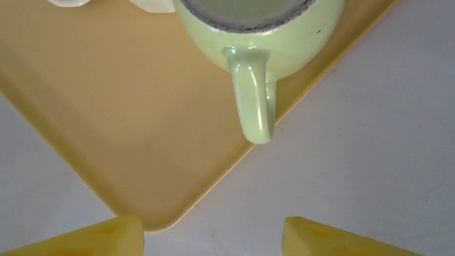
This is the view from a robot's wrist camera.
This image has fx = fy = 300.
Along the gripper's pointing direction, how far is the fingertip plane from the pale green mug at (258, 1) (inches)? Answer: approximately 1.5 inches
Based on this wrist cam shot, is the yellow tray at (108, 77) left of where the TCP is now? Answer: yes
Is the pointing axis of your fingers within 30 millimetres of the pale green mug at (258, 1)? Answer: no
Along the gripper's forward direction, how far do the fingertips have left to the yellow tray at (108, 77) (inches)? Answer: approximately 5.8 inches
